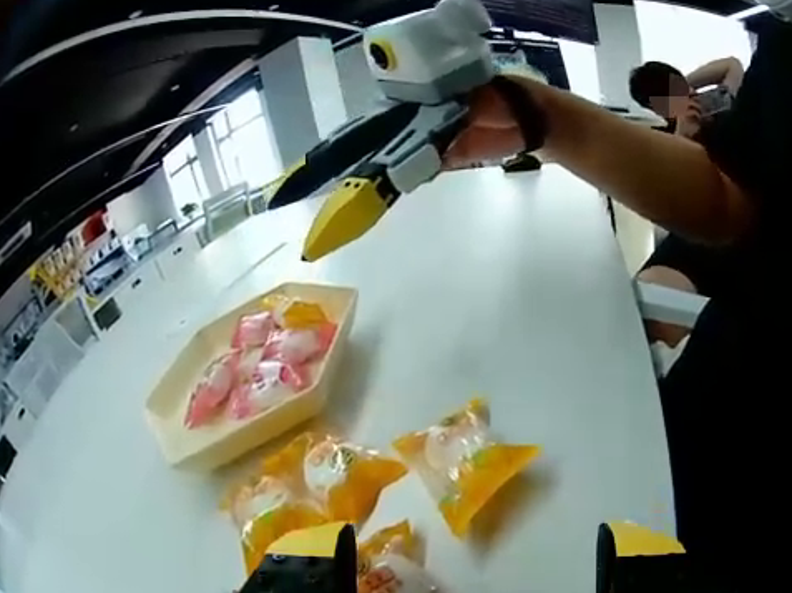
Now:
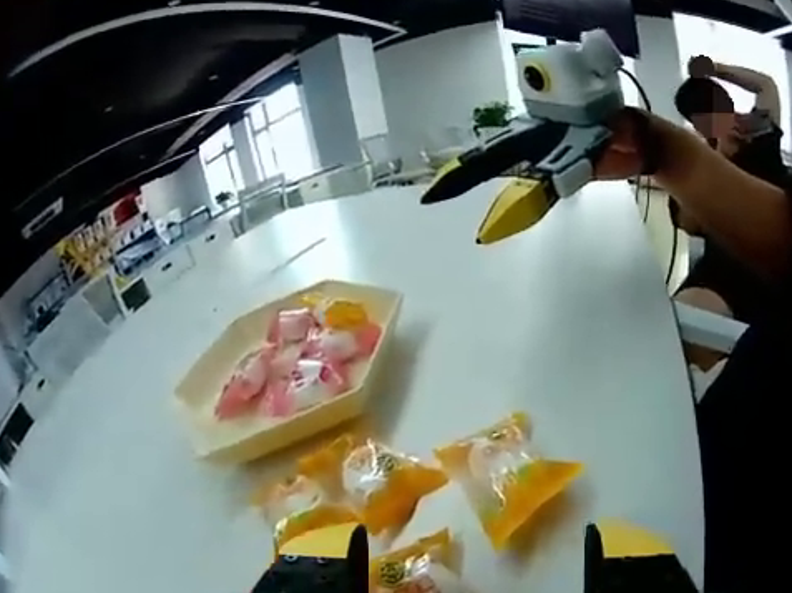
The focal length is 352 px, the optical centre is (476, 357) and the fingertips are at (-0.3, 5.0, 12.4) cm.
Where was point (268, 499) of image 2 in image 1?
[235, 501]
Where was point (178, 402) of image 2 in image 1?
[149, 415]
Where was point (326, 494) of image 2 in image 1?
[290, 492]
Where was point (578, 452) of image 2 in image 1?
[536, 434]
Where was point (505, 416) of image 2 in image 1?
[462, 404]
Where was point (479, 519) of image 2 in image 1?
[437, 507]
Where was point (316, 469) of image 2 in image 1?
[279, 468]
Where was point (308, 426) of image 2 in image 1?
[269, 426]
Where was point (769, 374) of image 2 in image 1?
[733, 345]
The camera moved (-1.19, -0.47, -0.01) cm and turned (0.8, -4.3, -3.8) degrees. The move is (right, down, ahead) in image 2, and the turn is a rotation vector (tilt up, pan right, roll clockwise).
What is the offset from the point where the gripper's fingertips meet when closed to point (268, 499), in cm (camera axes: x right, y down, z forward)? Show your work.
Same point in image 1: (235, 501)
Lens distortion: too large to triangulate
Estimated depth ≈ 14.9 cm
Right of the camera ≈ -10.8 cm
Down from the camera ≈ 7.3 cm
From the fingertips = (right, down, depth) - fingertips = (-10.8, 7.3, 14.9) - (-0.3, 5.0, 12.4) = (-10.5, 2.3, 2.5) cm
Between the fingers? no
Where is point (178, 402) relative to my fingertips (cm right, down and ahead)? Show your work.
Same point in image 1: (149, 415)
Lens distortion: too large to triangulate
Estimated depth ≈ 20.6 cm
Right of the camera ≈ -24.0 cm
Down from the camera ≈ 3.6 cm
From the fingertips = (right, down, depth) - fingertips = (-24.0, 3.6, 20.6) - (-0.3, 5.0, 12.4) = (-23.7, -1.4, 8.2) cm
Between the fingers? no
